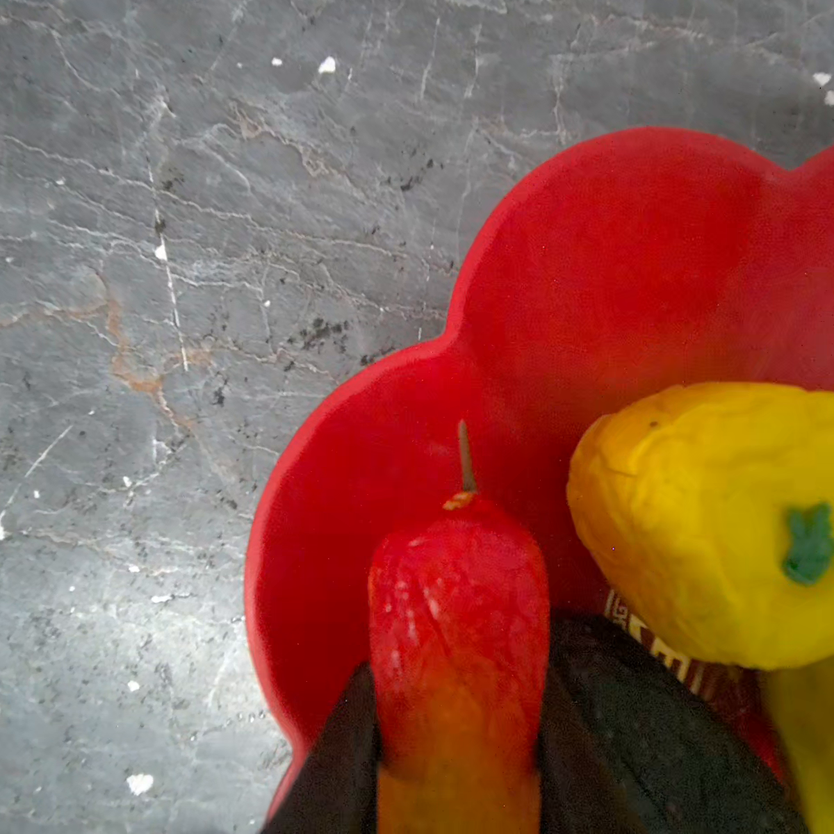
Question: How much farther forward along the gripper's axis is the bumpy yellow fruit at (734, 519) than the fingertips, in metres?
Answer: 0.013 m

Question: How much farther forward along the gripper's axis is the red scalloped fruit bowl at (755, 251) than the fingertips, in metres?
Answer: 0.065 m

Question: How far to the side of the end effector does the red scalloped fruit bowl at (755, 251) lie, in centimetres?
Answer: Right by 7.9 cm

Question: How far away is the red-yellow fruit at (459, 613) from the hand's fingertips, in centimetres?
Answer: 3.1 cm

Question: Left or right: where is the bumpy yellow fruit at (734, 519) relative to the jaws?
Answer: Right

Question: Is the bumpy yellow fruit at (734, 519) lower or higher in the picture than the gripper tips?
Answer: Higher

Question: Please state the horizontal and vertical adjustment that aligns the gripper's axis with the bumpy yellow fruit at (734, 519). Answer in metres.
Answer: Right by 0.056 m, then up by 0.027 m

